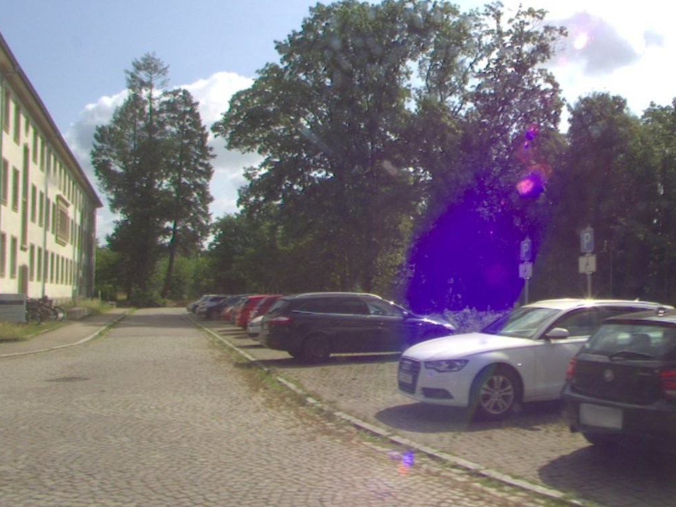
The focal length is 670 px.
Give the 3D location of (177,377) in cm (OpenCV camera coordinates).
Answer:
(-278, 213, 1254)

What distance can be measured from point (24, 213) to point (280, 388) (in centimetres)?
3478

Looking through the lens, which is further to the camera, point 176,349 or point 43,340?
point 43,340

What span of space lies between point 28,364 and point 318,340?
5.86 m

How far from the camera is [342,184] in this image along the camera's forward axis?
51425 mm

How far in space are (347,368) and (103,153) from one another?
78.3 metres

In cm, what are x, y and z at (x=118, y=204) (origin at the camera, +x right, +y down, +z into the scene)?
(-2508, -541, 8472)

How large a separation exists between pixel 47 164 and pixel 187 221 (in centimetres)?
3398

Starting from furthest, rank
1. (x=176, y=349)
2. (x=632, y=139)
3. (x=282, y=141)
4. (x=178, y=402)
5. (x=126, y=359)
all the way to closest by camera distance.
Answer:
(x=282, y=141), (x=632, y=139), (x=176, y=349), (x=126, y=359), (x=178, y=402)

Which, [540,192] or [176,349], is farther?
[540,192]

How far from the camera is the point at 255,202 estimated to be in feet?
189

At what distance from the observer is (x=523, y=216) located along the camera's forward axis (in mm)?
56700

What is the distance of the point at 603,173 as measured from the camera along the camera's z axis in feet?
188

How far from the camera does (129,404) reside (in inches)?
376

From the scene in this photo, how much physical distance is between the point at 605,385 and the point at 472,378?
2.53 meters

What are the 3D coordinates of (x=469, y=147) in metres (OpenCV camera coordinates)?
(9.53, -7.35, 47.43)

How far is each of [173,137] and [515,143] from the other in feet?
151

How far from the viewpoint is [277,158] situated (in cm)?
4989

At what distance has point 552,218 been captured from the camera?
59739 mm

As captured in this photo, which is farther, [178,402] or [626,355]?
[178,402]

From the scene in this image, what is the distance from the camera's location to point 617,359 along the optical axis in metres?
5.64

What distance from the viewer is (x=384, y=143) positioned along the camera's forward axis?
54084mm

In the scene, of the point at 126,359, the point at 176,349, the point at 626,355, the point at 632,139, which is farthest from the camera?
the point at 632,139
